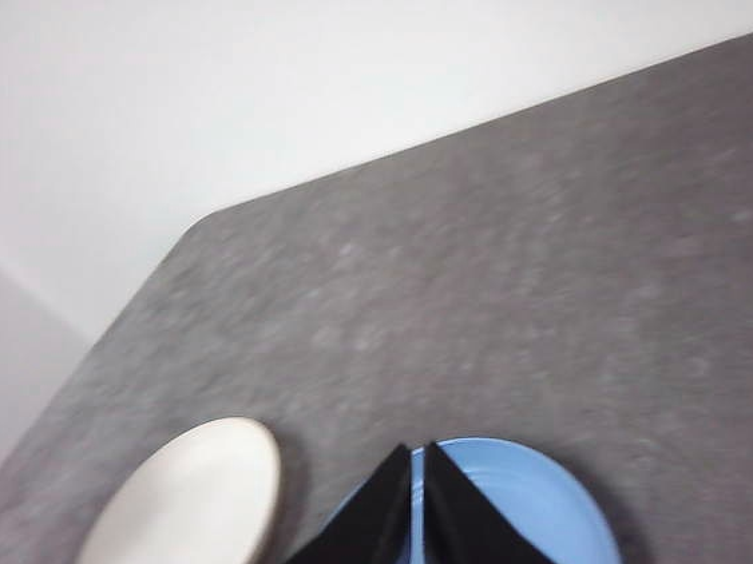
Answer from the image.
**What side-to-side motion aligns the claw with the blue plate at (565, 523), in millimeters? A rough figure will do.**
Right by 83 millimeters

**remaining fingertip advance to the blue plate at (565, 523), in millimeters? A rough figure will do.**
Approx. 170 millimeters

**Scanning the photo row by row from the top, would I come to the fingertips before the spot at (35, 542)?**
Yes

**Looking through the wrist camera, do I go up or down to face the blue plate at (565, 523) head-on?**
Down

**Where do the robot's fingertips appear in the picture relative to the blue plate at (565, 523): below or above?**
Above

